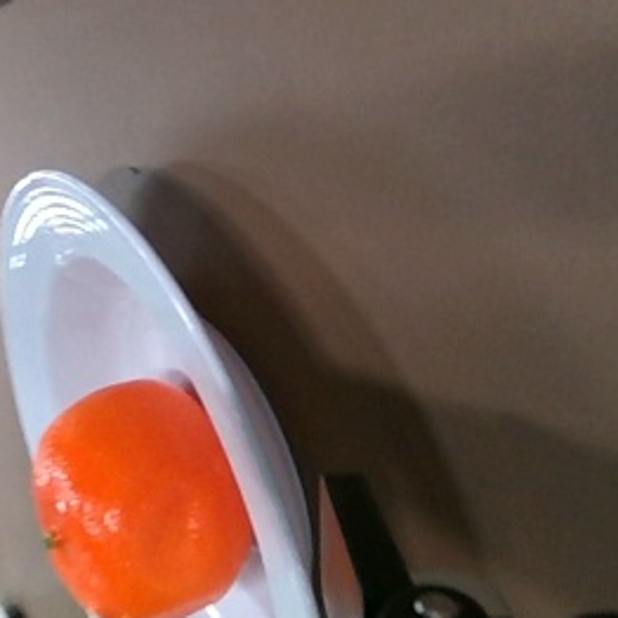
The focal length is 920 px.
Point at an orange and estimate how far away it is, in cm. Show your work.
Location: (145, 524)
Edge pixels: (94, 392), (180, 616)
Size in the image = √((180 - 94)² + (616 - 392)²) = 240 px
True size ≈ 7.1 cm
Distance = focal length × true size / size in the image = 920 × 7.1 / 240 = 27.2 cm
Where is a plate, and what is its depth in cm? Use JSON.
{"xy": [97, 317], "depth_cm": 33.3}
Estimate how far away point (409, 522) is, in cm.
21.9
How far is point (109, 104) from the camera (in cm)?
32.0
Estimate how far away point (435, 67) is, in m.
0.175
